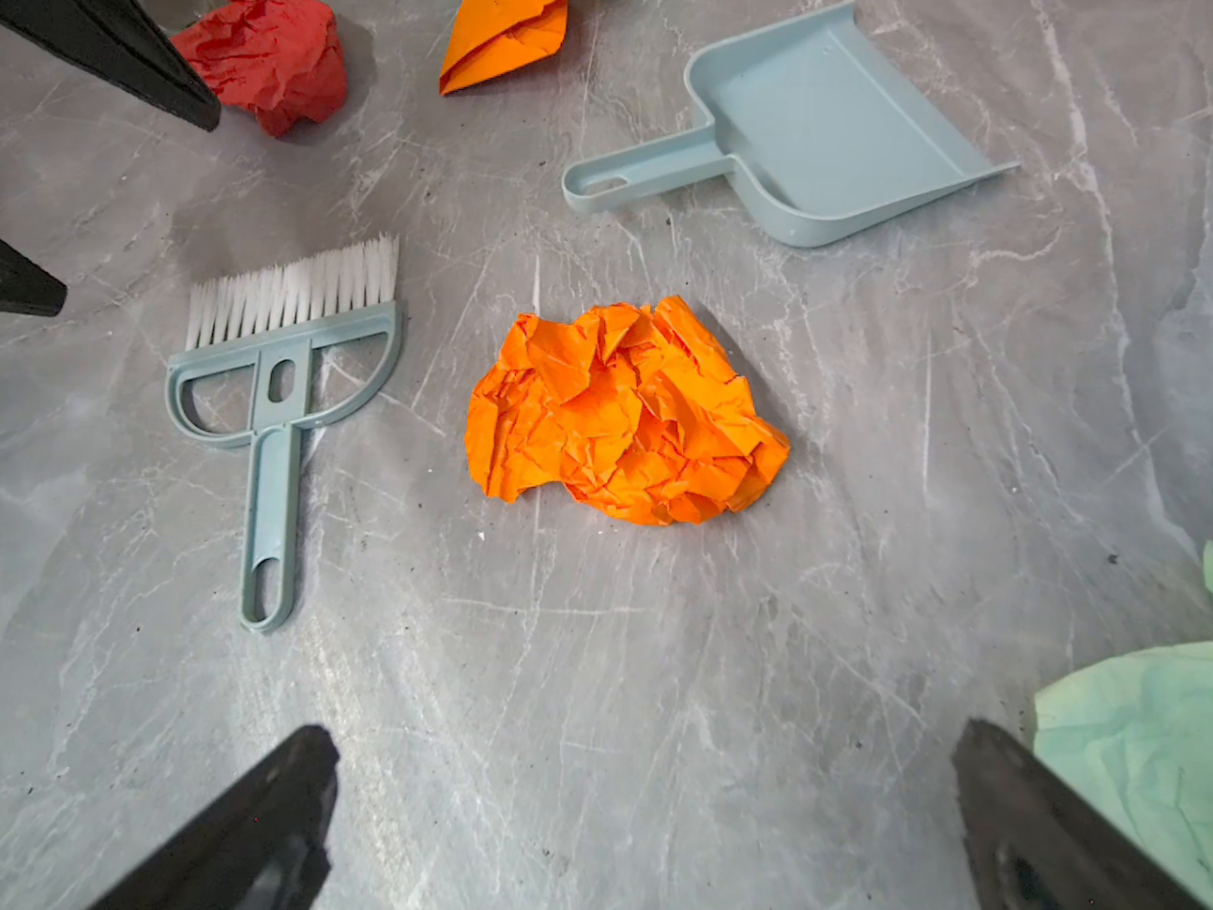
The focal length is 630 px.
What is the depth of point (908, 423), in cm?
24.4
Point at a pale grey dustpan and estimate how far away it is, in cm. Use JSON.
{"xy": [819, 129], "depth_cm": 31.0}
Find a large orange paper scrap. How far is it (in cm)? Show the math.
Position in the image: (613, 403)
Edges: (465, 436), (752, 401)
Span in the image = sqrt((752 - 465)^2 + (436 - 401)^2) = 289 px
Actual span ≈ 11.4 cm
Distance = focal length * actual span / span in the image = 630 * 11.4 / 289 = 24.9 cm
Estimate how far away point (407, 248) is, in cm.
31.5
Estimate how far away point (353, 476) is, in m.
0.27
